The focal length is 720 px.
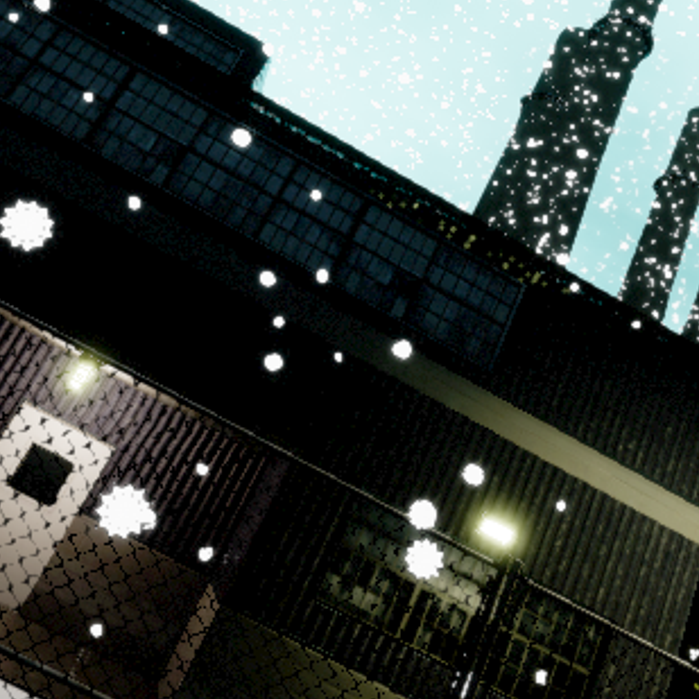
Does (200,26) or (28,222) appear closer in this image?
(28,222)

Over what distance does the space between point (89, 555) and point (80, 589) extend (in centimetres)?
45

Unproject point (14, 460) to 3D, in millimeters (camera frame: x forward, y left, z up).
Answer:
(10780, 4877, -1536)

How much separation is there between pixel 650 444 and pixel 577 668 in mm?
3241

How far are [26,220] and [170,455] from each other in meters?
9.20

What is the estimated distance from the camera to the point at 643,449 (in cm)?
1093

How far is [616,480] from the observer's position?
35.3 feet

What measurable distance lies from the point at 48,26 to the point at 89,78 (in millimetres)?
969

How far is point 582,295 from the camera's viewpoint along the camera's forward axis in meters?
11.1

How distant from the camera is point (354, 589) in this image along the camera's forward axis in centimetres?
980

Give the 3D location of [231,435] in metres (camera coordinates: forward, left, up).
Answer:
(10.71, 1.72, -1.17)

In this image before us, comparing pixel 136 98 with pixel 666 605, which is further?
pixel 666 605

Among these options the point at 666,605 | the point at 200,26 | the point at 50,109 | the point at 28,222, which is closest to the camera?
the point at 28,222

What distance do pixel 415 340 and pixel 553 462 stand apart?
2.62 metres

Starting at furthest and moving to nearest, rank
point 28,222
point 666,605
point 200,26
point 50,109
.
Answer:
1. point 200,26
2. point 666,605
3. point 50,109
4. point 28,222

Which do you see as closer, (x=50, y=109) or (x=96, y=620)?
(x=50, y=109)

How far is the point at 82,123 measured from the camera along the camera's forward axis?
32.0ft

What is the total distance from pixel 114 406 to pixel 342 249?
422cm

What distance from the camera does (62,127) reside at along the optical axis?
9693 mm

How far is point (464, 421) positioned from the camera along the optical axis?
10.3 meters

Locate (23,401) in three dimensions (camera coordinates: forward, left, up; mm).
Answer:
(10855, 4826, -700)

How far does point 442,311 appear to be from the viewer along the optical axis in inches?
419

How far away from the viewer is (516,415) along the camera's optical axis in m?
10.5
